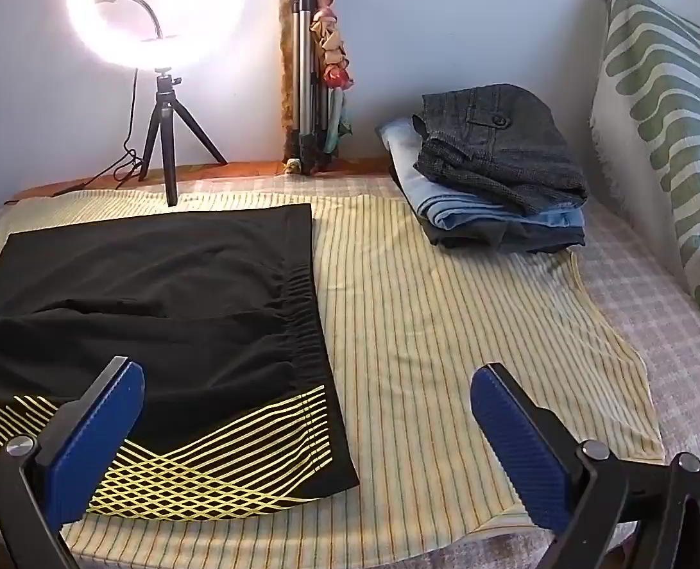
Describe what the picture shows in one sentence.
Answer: A gripper with blue pads reaches over a black garment with yellow lines lying on a striped yellow cloth, with a pile of clothes, a lit ring light and a green-and-white patterned fabric item nearby.
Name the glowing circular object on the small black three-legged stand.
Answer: A ring light
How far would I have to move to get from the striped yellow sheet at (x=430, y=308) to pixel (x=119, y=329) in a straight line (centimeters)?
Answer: about 30.8 cm
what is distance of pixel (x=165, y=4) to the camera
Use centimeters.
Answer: about 43.5 cm
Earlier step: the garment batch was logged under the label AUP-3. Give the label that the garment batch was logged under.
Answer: The garment batch was logged under the label AUP-3.
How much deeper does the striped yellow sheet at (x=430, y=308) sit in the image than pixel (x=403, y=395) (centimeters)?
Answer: about 7.8 cm
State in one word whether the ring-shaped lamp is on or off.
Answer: On
